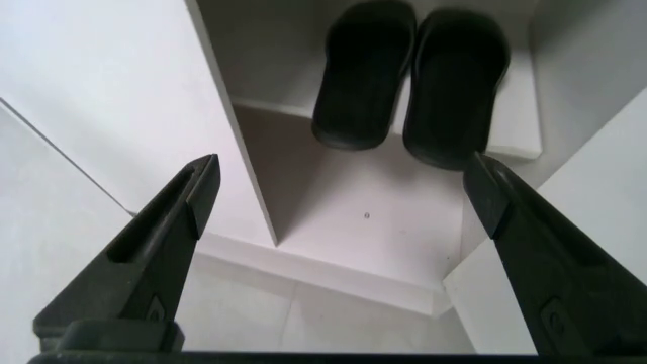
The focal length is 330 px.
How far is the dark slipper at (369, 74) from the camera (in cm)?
27.4
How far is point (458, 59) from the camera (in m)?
0.262
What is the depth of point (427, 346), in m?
0.441
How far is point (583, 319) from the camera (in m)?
0.069
